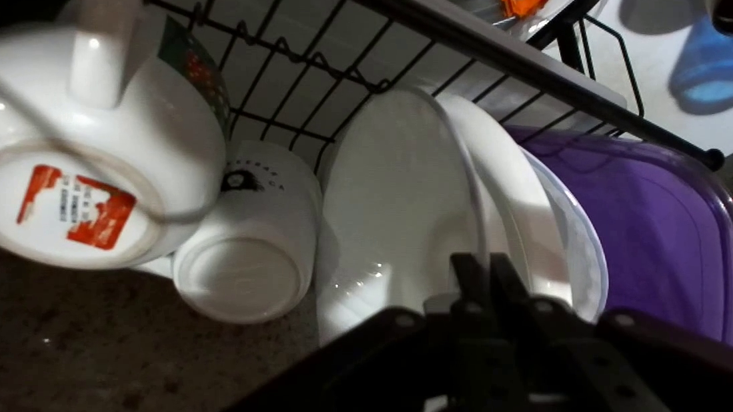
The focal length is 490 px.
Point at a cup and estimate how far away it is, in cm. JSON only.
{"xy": [241, 268], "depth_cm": 27.6}
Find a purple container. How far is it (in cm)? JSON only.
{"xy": [655, 201], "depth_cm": 27.1}
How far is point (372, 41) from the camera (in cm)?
21.0
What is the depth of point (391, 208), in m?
0.232
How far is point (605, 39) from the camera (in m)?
0.490
